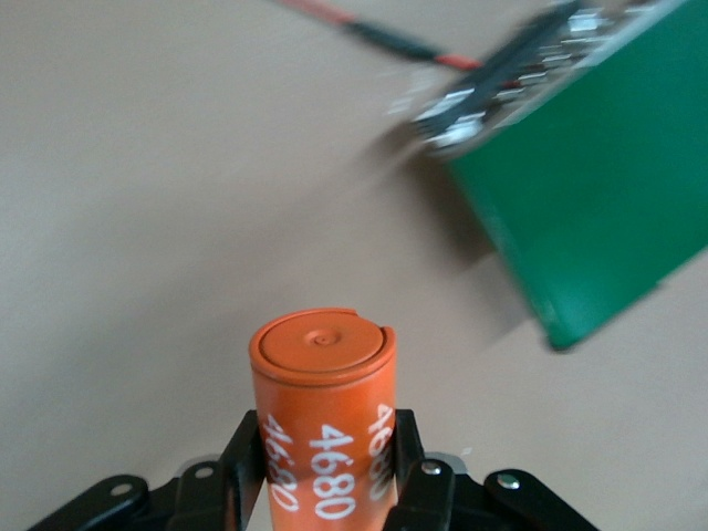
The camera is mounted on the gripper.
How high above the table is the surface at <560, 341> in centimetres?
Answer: 6.8
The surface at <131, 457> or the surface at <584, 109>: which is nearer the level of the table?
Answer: surface at <131, 457>
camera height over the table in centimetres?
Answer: 27.1
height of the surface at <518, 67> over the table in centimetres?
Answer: 5.6
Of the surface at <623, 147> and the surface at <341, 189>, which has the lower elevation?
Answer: surface at <341, 189>
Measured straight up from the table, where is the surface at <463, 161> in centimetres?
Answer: 6.6
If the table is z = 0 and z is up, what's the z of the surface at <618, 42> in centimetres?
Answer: 6.9
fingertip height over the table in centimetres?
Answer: 14.0
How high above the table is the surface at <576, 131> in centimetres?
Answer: 6.9
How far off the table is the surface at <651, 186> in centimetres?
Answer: 7.0
